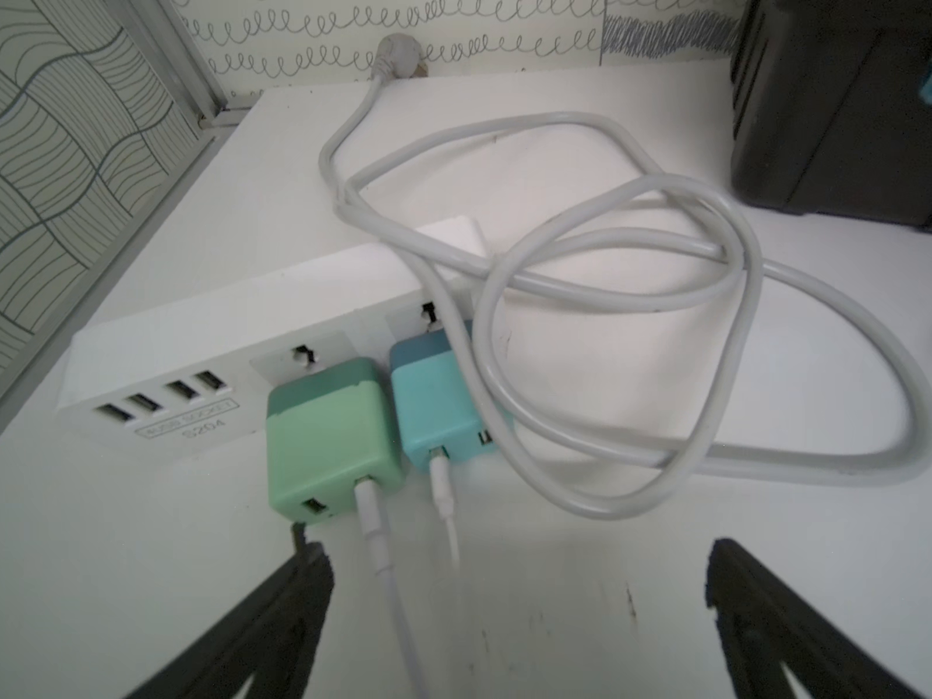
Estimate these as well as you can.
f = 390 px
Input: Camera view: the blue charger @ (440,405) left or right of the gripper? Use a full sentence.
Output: With respect to the fingers, the blue charger @ (440,405) is located on the left.
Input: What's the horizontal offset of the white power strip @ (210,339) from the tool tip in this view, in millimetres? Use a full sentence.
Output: Lining my fingers up with the white power strip @ (210,339) takes a sideways move of 114 millimetres left.
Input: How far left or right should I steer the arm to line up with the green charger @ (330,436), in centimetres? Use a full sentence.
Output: Centering the tool tip on the green charger @ (330,436) calls for a sideways translation of 6.9 centimetres left.
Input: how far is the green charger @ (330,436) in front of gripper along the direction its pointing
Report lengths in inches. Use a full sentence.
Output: Only counting the approach direction, the green charger @ (330,436) is forward of the fingertip plane by 2.0 inches.
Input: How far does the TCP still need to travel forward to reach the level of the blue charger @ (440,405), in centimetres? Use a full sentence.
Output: The gripper's remaining advance to be level with the blue charger @ (440,405) is 5.8 centimetres.
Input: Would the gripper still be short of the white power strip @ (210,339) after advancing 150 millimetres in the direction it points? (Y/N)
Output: N.
